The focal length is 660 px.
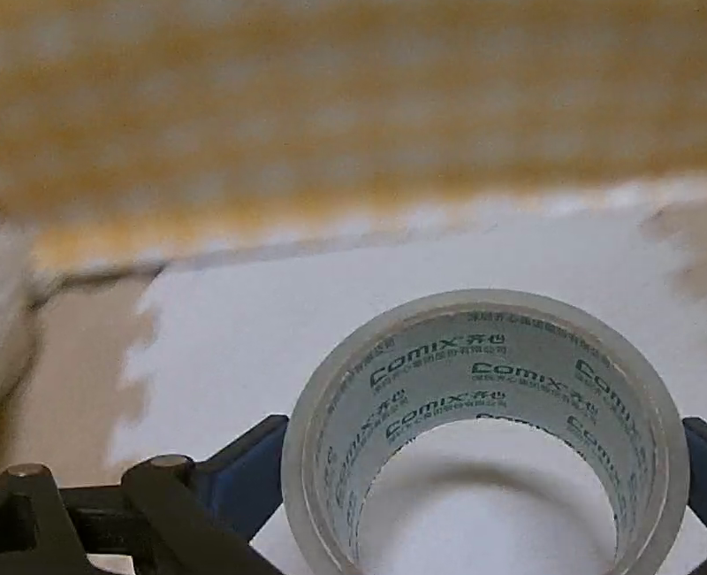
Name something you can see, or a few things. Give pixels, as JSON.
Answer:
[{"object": "clear tape roll", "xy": [485, 448]}]

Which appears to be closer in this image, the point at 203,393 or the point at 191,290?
the point at 203,393

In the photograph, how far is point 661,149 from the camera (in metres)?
0.332

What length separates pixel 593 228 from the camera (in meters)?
0.348

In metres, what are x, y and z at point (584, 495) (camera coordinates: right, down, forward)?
(0.087, 0.082, 0.235)

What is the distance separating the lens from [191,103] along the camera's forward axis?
29.7 cm

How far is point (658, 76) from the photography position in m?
0.285

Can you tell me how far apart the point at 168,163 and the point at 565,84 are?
0.202 m

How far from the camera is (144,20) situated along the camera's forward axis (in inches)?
10.10

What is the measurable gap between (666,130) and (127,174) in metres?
0.290

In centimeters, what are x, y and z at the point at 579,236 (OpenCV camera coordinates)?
(12.3, -2.8, 34.4)

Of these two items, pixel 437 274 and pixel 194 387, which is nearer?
pixel 194 387

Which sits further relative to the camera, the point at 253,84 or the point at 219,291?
the point at 219,291

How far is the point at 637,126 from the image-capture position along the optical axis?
31.7cm

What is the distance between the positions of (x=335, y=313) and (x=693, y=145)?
0.722ft

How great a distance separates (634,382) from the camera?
131 mm

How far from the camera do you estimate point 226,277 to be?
35.6cm

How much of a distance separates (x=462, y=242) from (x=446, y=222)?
0.016 metres
